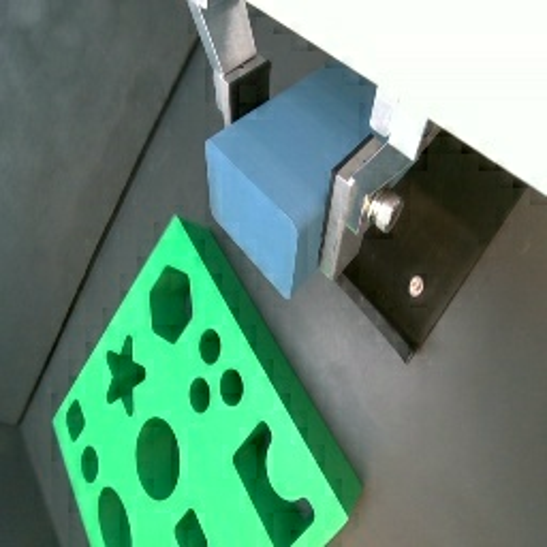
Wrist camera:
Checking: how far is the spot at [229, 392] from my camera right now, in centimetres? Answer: 27.6 cm.
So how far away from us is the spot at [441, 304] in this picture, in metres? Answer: 0.239 m.
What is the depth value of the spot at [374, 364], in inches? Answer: 10.4 in.
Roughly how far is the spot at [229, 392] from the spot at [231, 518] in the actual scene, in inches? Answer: 2.8 in.
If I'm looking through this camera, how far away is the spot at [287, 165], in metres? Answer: 0.127 m.
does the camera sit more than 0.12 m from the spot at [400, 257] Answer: Yes.
